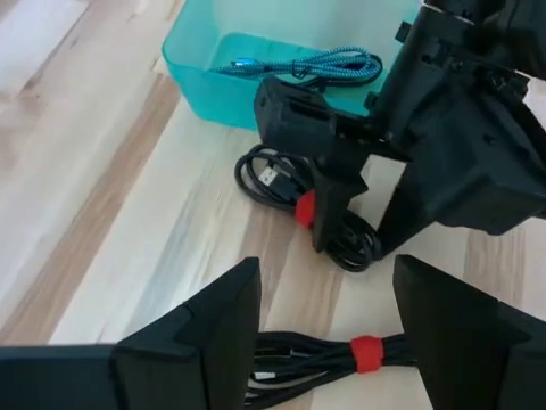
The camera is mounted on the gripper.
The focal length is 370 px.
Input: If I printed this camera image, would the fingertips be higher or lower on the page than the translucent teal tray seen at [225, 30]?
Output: Lower.
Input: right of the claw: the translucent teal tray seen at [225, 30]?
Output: No.
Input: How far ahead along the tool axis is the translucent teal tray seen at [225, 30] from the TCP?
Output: 11.8 in.
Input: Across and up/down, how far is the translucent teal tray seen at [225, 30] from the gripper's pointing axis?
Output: 3.1 in to the left and 3.8 in up.
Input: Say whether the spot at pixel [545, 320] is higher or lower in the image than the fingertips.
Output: Lower.
